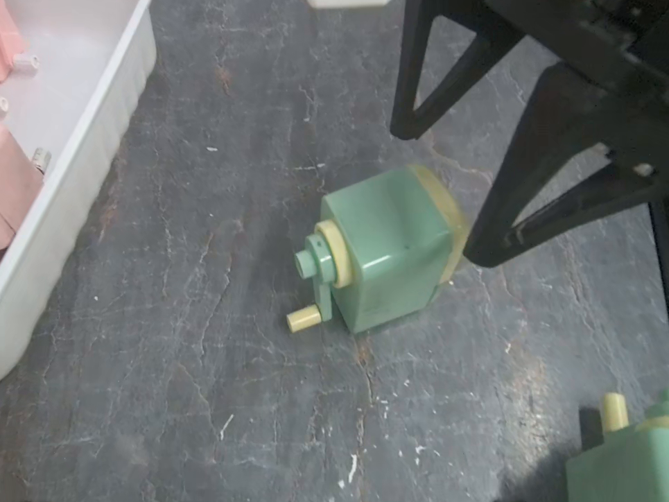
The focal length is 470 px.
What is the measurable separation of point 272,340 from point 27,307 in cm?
14.9

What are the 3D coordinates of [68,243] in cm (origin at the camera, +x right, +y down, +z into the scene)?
(-18.2, -0.5, 29.4)

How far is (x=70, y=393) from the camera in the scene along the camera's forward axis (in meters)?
0.263

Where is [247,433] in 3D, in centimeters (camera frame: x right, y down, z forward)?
(-5.1, 9.8, 26.1)

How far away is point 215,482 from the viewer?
24.7 cm

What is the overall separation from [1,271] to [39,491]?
0.382ft

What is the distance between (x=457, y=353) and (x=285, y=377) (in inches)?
4.15

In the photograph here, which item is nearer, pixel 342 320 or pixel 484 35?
pixel 484 35

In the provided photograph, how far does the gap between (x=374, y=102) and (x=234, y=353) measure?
23.5cm

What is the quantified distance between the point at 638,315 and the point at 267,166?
26.3cm

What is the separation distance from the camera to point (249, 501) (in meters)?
0.244

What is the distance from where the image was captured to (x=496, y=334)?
305mm

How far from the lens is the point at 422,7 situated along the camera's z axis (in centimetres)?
22.9

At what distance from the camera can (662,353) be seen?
307 millimetres

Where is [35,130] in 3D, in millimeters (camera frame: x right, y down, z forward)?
(-254, -96, 362)

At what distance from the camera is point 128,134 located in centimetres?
37.2

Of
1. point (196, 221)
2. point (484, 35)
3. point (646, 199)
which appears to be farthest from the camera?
point (196, 221)

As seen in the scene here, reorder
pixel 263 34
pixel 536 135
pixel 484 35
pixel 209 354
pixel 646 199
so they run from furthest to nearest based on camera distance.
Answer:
pixel 263 34
pixel 209 354
pixel 484 35
pixel 646 199
pixel 536 135

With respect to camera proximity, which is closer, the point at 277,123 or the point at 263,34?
the point at 277,123

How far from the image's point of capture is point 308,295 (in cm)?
30.9

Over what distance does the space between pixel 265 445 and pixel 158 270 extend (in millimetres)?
133

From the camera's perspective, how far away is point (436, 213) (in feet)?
0.813

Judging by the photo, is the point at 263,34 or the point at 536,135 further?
the point at 263,34
